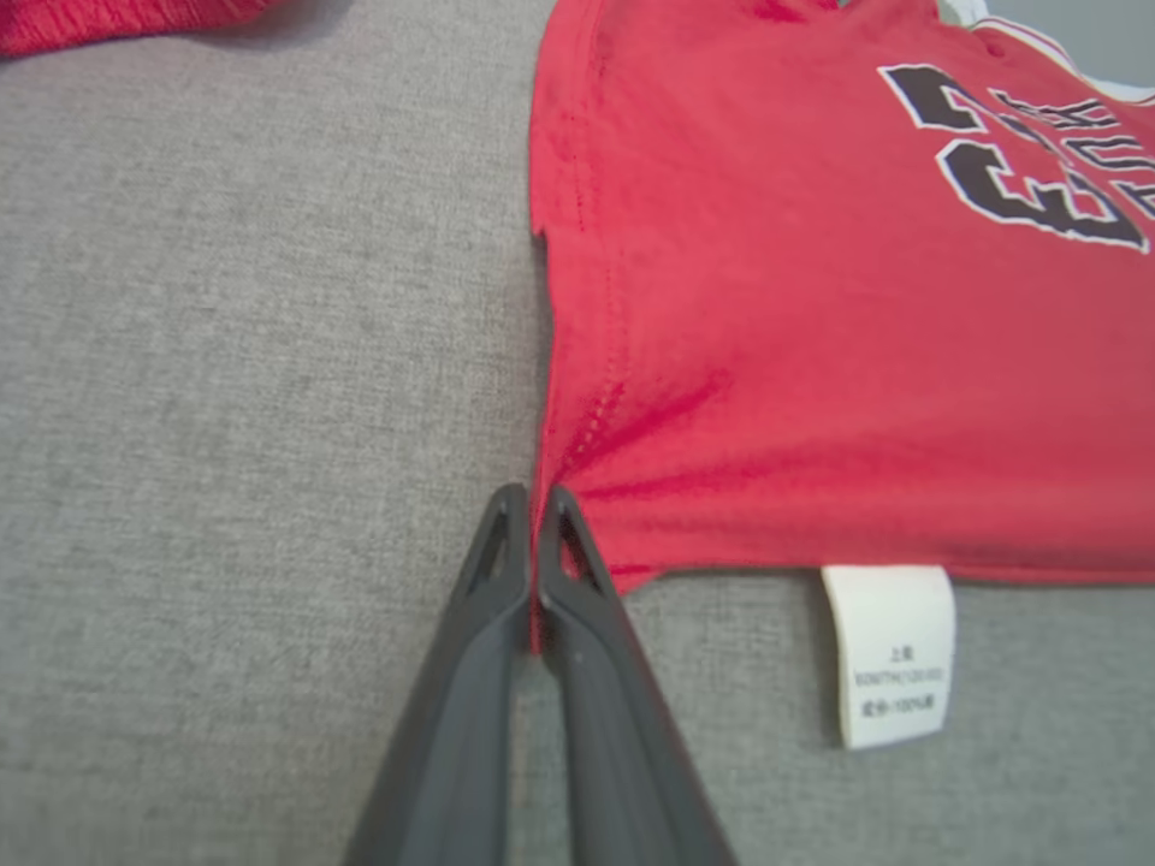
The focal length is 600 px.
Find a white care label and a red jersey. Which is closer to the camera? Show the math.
White care label: pixel (892, 654), depth ≈ 10.0 cm
Red jersey: pixel (859, 337), depth ≈ 13.7 cm
Comparison: 10.0 < 13.7
Answer: white care label
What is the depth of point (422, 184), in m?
0.144
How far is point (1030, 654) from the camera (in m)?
0.109
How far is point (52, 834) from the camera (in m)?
0.074
